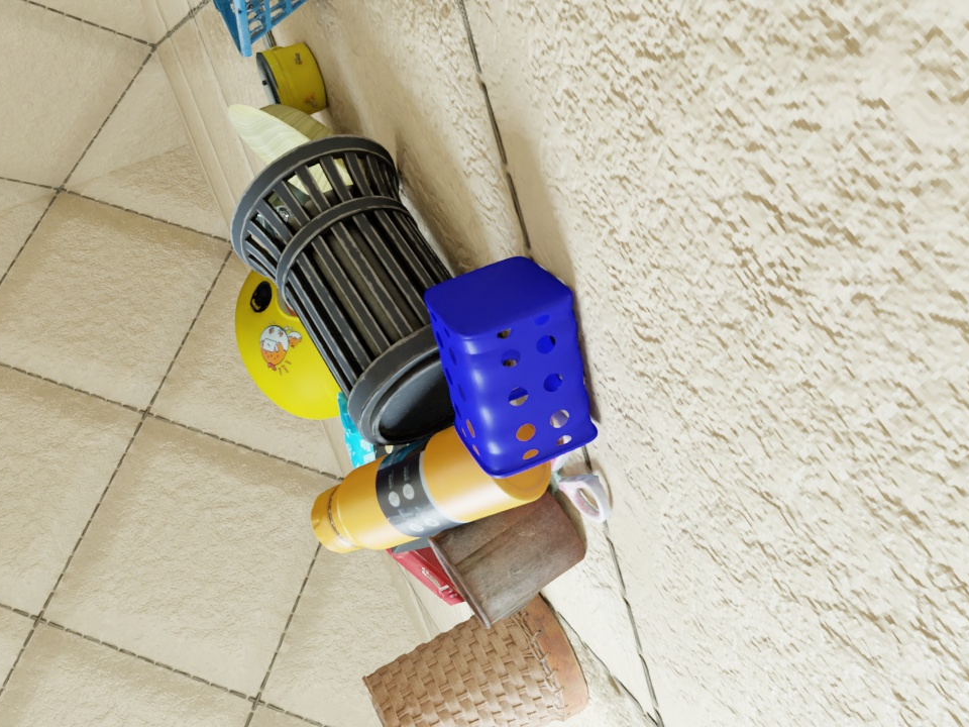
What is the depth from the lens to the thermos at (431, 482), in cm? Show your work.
Opposite edges: (318, 541), (549, 462)
True size across the view ≈ 20.3 cm
Size in pixels = √((549 - 318)² + (541 - 462)²) = 244 px
Focal length ≈ 930 px
Distance = focal length × true size / size in pixels = 930 × 20.3 / 244 = 77.4 cm
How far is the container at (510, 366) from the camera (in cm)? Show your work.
Opposite edges: (492, 263), (539, 464)
True size across the view ≈ 13.9 cm
Size in pixels = √((539 - 492)² + (464 - 263)²) = 206 px
Distance = focal length × true size / size in pixels = 930 × 13.9 / 206 = 62.8 cm
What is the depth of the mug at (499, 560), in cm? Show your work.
Opposite edges: (456, 587), (569, 514)
True size across the view ≈ 11.6 cm
Size in pixels = √((569 - 456)² + (587 - 514)²) = 135 px
Distance = focal length × true size / size in pixels = 930 × 11.6 / 135 = 79.9 cm
